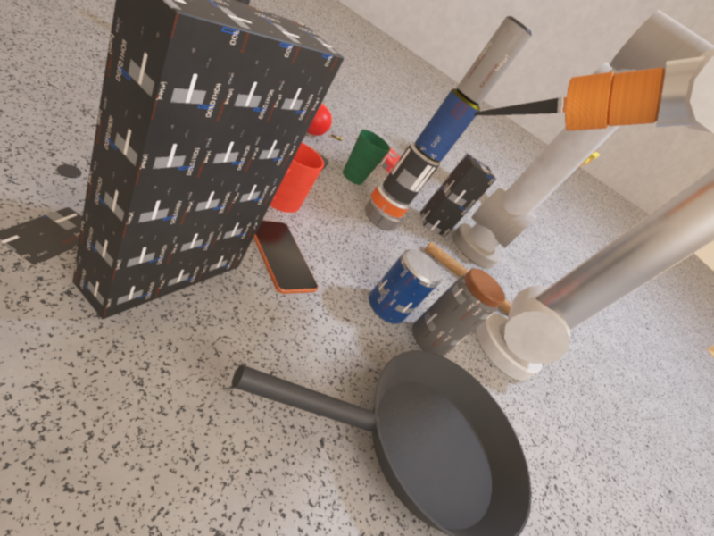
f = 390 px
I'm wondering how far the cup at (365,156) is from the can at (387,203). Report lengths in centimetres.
~14.7 centimetres.
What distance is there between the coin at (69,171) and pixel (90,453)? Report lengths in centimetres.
~37.0 centimetres.
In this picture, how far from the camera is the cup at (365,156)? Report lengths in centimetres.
~88.6 centimetres.
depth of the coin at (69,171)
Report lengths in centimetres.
~50.6 centimetres.
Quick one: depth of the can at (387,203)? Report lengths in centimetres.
~81.1 centimetres.
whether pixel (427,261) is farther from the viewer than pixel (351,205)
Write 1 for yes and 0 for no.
0
